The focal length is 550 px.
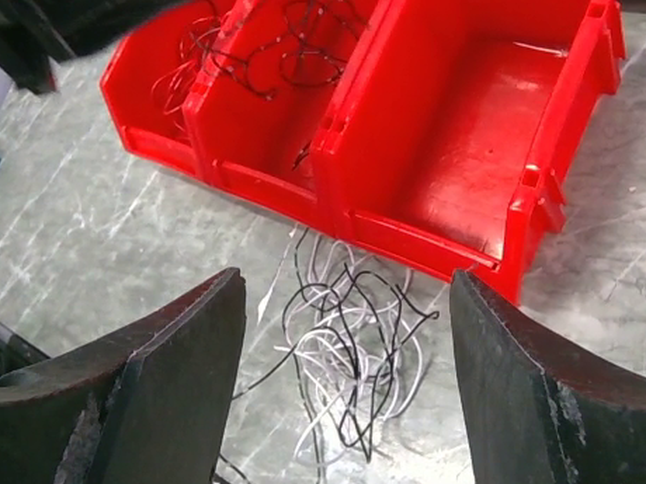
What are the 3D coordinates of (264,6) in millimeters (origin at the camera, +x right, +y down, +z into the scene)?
(-41, -165, 381)

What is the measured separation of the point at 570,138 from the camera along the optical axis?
28.5cm

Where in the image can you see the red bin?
(566, 132)

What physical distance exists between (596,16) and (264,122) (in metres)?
0.239

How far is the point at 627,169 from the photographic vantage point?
11.48 inches

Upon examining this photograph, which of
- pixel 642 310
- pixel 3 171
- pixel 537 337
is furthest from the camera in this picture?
pixel 3 171

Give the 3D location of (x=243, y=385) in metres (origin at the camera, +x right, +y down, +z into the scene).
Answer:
(-0.054, 0.099, 0.392)

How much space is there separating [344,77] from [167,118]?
228 mm

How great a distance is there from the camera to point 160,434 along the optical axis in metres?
0.093

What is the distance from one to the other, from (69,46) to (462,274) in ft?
0.750

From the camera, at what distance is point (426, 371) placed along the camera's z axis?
32.5 cm

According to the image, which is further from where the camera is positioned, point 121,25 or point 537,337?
point 121,25

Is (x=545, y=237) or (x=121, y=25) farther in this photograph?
(x=545, y=237)

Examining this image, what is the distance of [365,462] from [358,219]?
14.4 cm

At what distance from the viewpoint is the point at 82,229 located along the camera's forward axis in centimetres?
54.1

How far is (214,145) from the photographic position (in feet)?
1.274

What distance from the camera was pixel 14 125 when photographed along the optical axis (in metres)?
0.668

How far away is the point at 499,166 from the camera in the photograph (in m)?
0.331
